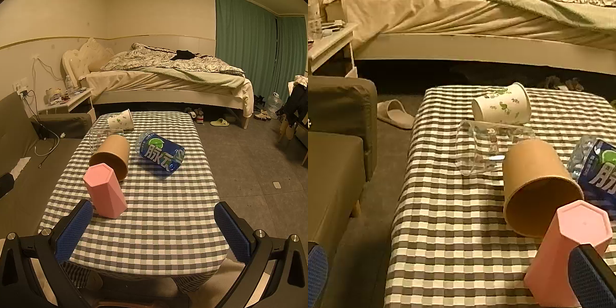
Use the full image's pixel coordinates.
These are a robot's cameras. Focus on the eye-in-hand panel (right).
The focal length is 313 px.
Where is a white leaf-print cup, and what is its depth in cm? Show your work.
Pixel: (503, 104)
Edges: (472, 104), (530, 104)
Size in pixels = 530 - 472 = 58 px
True size ≈ 9.3 cm
Distance = focal length × true size / size in pixels = 313 × 9.3 / 58 = 50.2 cm
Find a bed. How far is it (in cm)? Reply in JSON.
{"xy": [499, 15], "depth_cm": 137.6}
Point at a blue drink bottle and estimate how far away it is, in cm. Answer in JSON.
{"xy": [613, 178], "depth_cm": 34.5}
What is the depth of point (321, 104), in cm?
85.7
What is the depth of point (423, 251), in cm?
32.2
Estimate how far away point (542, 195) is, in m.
0.369
